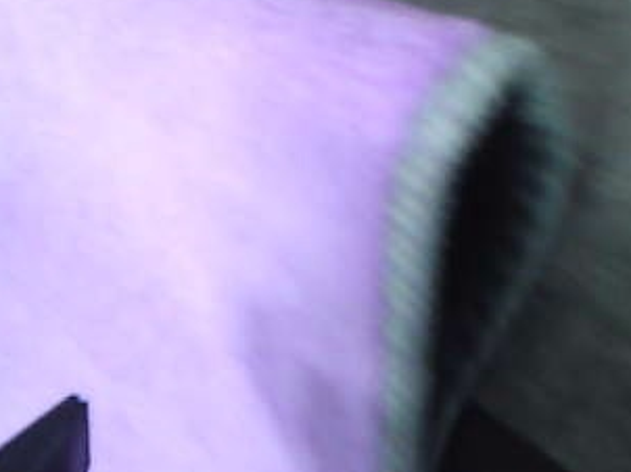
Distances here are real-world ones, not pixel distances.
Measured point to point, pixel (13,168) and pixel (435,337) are 10.1 cm apart.
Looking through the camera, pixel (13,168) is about 18.2 cm away.
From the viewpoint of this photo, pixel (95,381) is 16.8 cm away.
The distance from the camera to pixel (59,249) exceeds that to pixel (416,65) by 7.3 cm.
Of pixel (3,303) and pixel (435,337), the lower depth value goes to pixel (435,337).
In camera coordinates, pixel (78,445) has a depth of 11.4 cm.
